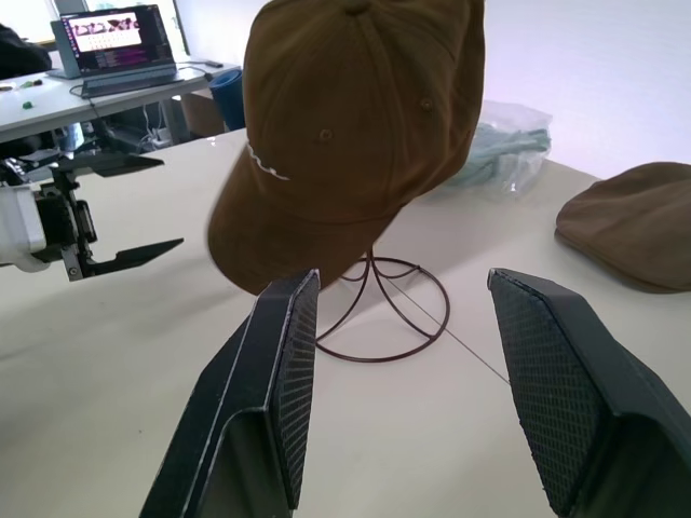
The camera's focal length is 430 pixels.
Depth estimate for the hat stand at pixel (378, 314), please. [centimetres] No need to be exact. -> 45 centimeters
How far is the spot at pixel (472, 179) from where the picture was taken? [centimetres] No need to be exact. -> 62 centimeters
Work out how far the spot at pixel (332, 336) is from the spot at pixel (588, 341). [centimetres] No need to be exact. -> 37 centimeters
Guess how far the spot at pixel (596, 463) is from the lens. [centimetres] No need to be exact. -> 6 centimeters
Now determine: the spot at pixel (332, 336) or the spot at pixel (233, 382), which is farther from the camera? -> The spot at pixel (332, 336)
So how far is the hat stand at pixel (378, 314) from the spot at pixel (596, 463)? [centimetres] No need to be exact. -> 39 centimeters
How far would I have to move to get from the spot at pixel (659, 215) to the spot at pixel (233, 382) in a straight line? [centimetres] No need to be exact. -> 60 centimeters
